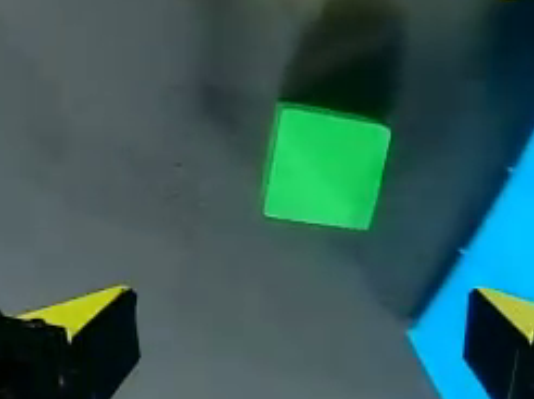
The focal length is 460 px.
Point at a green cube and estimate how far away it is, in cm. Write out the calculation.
Location: (326, 165)
Opposite edges: (267, 158), (381, 177)
Apparent size = √((381 - 267)² + (177 - 158)²) = 116 px
Actual size ≈ 3.0 cm
Distance = focal length × actual size / apparent size = 460 × 3.0 / 116 = 11.9 cm
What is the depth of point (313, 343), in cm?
16.0
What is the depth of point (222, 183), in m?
0.15
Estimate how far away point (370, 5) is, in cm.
14.4
